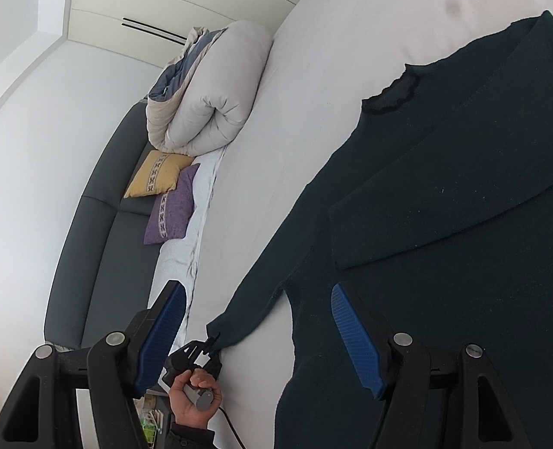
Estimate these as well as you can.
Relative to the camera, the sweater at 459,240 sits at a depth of 0.236 m.
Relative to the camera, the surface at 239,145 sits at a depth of 1.161 m.
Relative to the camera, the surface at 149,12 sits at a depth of 1.687 m.
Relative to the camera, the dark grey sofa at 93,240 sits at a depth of 1.513 m.
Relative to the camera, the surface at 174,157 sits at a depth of 1.595 m.
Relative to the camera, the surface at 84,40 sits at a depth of 1.757 m.
